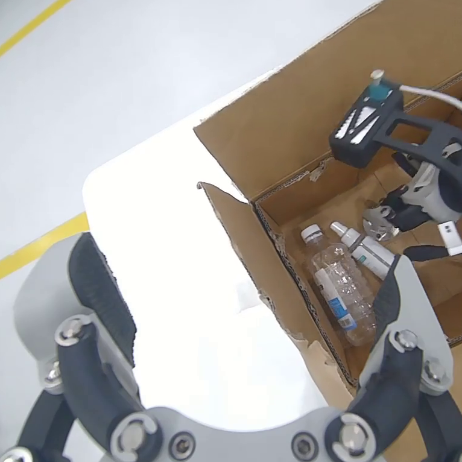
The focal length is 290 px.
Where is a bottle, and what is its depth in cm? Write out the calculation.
Location: (344, 287)
Endpoints: (323, 295), (361, 274)
Apparent size = √((361 − 323)² + (295 − 274)²) = 43 px
Real size ≈ 6.4 cm
Depth = focal length × real size ÷ apparent size = 290 × 6.4 ÷ 43 = 43.2 cm
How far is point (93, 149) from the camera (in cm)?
141.5
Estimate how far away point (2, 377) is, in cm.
138.2
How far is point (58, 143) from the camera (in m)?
1.485
